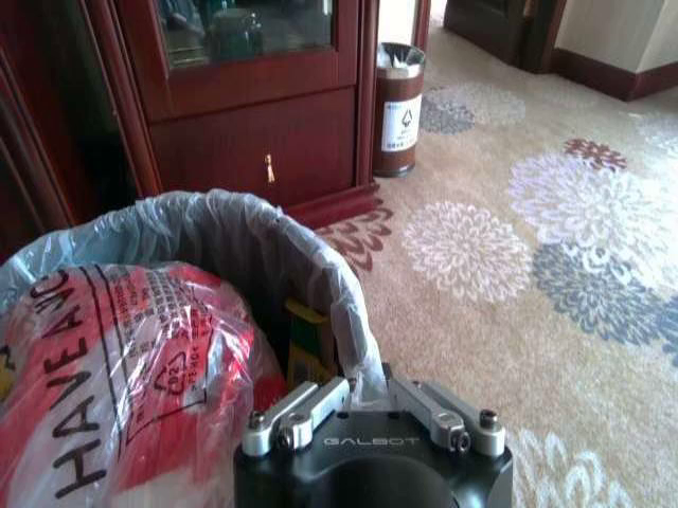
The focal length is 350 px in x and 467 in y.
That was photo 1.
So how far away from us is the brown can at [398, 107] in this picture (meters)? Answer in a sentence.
It's roughly 1.030 m from the lens.
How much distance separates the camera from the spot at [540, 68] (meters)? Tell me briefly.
Maybe 1.818 m.
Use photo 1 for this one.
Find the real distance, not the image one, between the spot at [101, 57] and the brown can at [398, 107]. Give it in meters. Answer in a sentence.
I'd say 0.735 m.
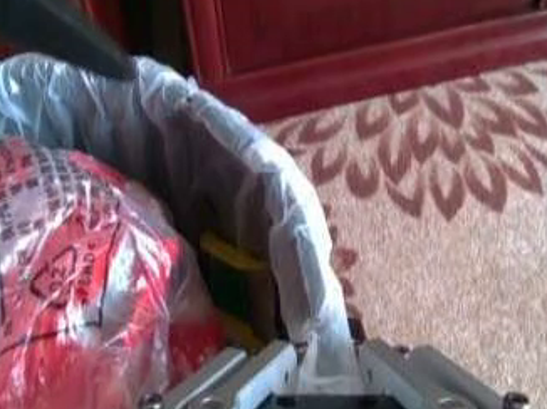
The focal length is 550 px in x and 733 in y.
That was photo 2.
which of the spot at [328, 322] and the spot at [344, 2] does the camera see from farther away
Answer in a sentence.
The spot at [344, 2] is farther.
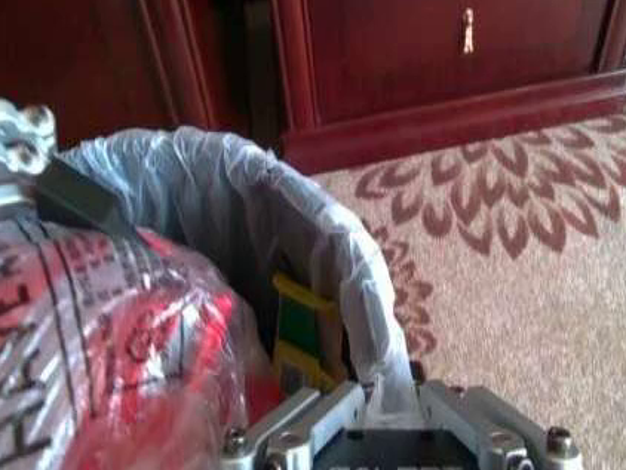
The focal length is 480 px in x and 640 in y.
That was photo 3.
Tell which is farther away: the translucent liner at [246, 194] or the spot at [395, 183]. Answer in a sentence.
I'd go with the spot at [395, 183].
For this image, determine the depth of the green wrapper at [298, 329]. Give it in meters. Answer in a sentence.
I'd estimate 0.227 m.
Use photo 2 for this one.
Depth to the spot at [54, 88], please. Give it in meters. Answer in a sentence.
That's 0.246 m.
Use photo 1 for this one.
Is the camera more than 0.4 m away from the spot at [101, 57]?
yes
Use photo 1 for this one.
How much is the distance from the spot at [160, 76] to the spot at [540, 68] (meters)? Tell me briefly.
Approximately 1.886 m.
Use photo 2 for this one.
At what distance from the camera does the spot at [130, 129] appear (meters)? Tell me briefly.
Close to 0.247 m.
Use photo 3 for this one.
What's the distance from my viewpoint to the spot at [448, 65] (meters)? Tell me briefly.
Roughly 0.756 m.
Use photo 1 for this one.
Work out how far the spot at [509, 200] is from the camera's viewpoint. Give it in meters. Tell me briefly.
Maybe 1.060 m.
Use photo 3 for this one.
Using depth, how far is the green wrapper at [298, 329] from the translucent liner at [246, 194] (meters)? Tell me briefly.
About 0.057 m, straight-line.
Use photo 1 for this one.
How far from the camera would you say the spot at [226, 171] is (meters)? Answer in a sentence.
It's about 0.808 m away.
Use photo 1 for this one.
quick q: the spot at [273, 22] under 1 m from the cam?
yes
